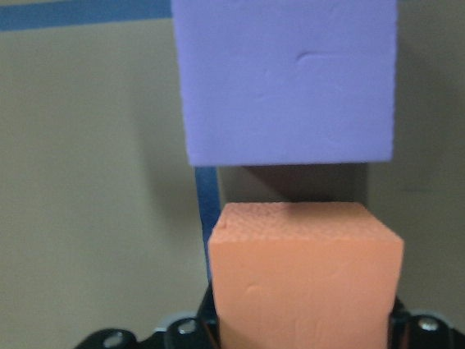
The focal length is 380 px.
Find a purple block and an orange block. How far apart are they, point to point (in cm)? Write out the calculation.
Purple block: at (283, 83), depth ≈ 10.6 cm
Orange block: at (303, 287), depth ≈ 12.0 cm
Offset across the image ≈ 6.0 cm
Depth offset = 12.0 − 10.6 = 1.4 cm
Total distance = √(offset across the image² + depth offset²) = √(6.0² + 1.4²) = 6.2 cm
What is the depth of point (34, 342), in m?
0.197
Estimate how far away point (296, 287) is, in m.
0.120
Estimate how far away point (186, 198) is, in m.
0.177
